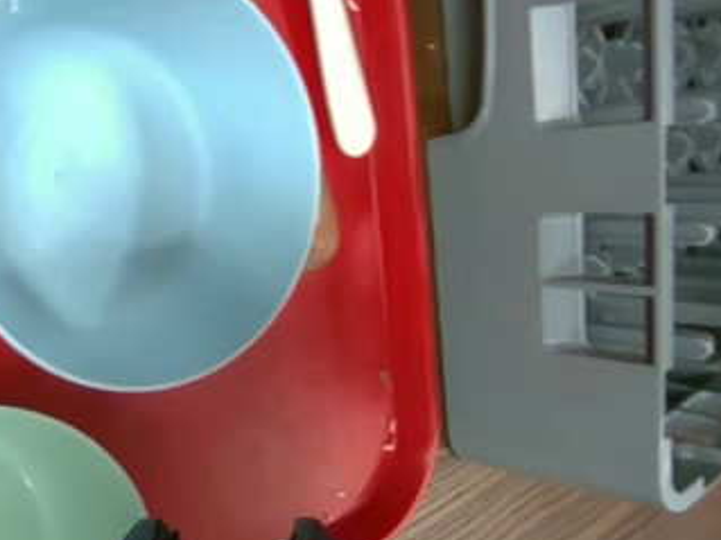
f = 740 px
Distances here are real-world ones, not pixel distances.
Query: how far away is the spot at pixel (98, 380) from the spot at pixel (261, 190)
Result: 83 millimetres
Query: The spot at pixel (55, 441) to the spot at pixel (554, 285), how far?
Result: 214 millimetres
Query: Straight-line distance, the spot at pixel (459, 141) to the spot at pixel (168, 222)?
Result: 149 millimetres
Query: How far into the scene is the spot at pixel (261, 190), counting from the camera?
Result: 239 millimetres
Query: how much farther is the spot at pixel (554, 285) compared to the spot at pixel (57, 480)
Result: 111 millimetres
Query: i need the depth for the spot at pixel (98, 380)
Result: 192 millimetres
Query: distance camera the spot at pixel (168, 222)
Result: 245 millimetres
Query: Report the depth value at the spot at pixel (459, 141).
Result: 340 millimetres
